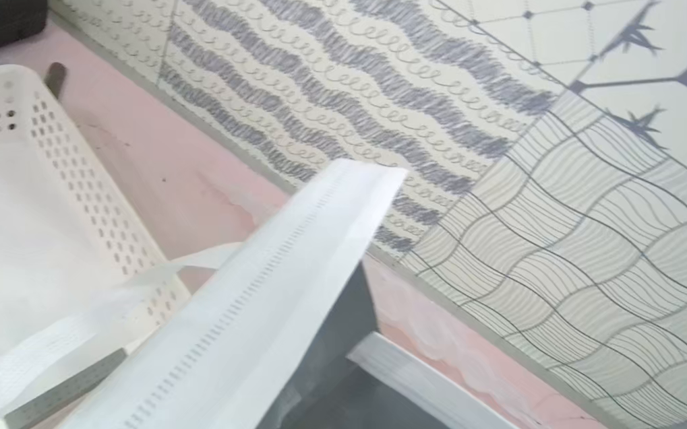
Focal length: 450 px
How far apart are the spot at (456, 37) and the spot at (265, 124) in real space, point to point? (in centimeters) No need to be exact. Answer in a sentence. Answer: That's roughly 24 centimetres.
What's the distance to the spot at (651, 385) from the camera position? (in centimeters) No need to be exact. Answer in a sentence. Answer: Its depth is about 63 centimetres.
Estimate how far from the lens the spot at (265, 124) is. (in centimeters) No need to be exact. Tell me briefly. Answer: Around 59 centimetres.
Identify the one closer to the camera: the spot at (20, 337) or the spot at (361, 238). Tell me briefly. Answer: The spot at (361, 238), I think.
